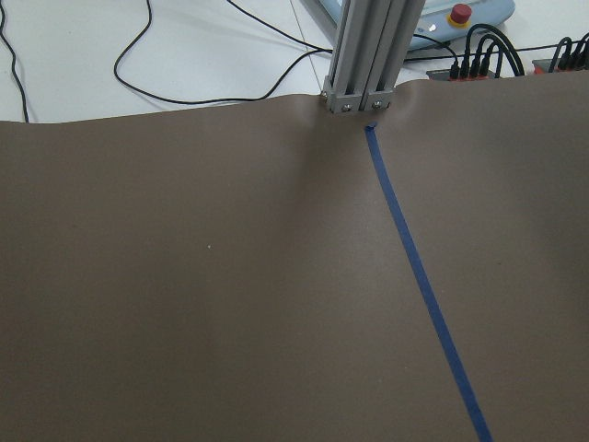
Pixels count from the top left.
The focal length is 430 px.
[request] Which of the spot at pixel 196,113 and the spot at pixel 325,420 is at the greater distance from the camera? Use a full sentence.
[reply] Checking the spot at pixel 196,113 against the spot at pixel 325,420, the farther from the camera turns out to be the spot at pixel 196,113.
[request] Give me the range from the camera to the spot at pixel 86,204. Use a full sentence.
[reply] The spot at pixel 86,204 is at a depth of 14.7 inches.
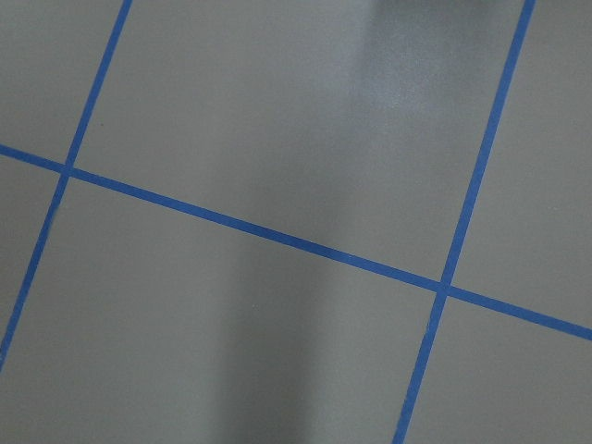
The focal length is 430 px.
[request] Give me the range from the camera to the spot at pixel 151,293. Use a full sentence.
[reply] The spot at pixel 151,293 is at a depth of 17.1 inches.
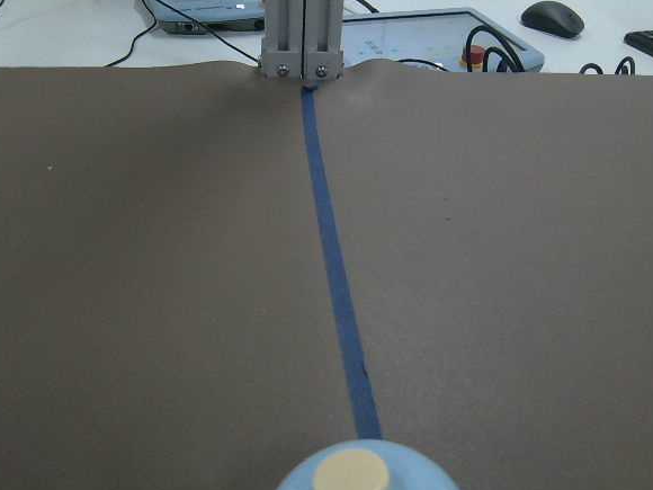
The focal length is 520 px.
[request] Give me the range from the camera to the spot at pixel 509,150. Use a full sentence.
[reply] The spot at pixel 509,150 is at a depth of 15.2 inches.
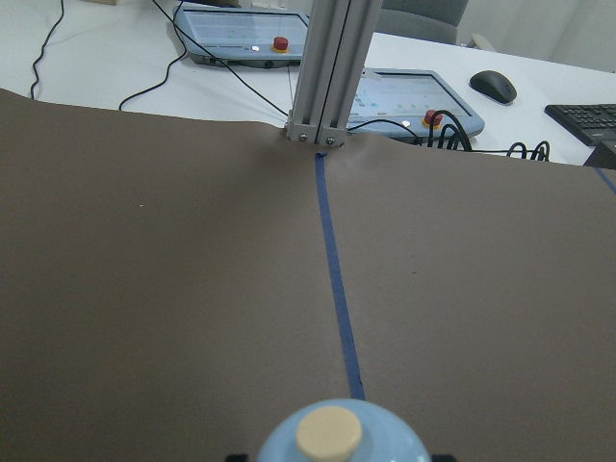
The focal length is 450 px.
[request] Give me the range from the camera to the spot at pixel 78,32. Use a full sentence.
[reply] The spot at pixel 78,32 is at a depth of 33.2 inches.
